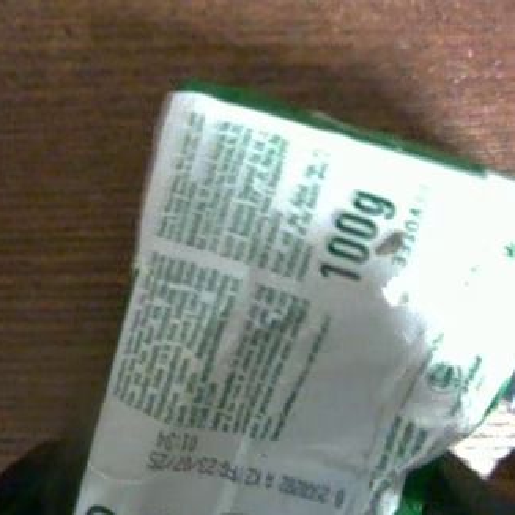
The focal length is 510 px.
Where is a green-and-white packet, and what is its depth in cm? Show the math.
Location: (351, 265)
Opposite edges: (125, 322), (490, 404)
Apparent size = √((490 − 125)² + (404 − 322)²) = 374 px
Physical size ≈ 4.9 cm
Depth = focal length × physical size / apparent size = 510 × 4.9 / 374 = 6.7 cm
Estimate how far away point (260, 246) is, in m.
0.062
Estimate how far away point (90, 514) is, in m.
0.074
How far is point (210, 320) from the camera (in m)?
0.064
